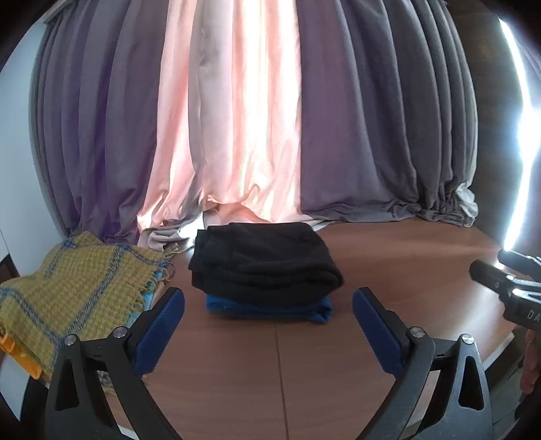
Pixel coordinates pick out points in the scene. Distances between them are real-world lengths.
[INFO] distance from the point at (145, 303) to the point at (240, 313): 0.238 m.
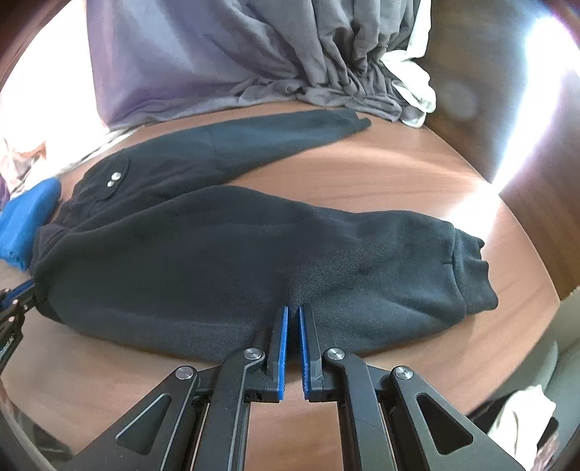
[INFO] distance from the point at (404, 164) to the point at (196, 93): 0.477 m.
